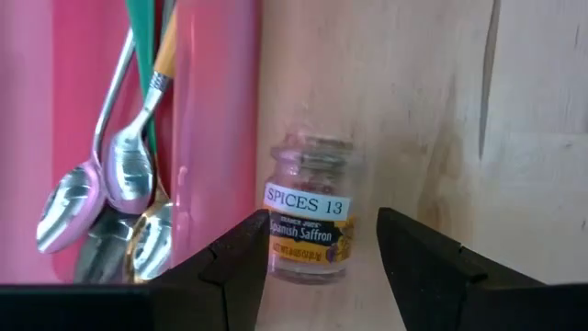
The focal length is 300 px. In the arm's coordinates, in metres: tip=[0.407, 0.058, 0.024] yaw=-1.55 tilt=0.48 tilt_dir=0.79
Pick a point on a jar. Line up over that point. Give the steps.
Jar: pixel (309, 222)
Spot straight below the gripper: (324, 220)
Offset right in the picture ≈ -0.005 m
Offset up in the picture ≈ -0.001 m
Picture right, in the arm's axes = (cos(yaw), sin(yaw)) = (cos(-1.55), sin(-1.55)) = (0.021, -1.000)
Picture up, in the arm's axes = (-sin(yaw), cos(yaw)) = (1.000, 0.021)
Move = offset right × picture right + offset up × picture up = -0.005 × (0.021, -1.000) + (-0.001) × (1.000, 0.021) = (-0.001, 0.005) m
New position = tip + move = (0.407, 0.058) + (-0.001, 0.005) = (0.406, 0.063) m
Length of the move = √((-0.001)² + 0.005²) = 0.005 m
Lined up before moving (within 0.02 m)? 0.005 < 0.02, so yes
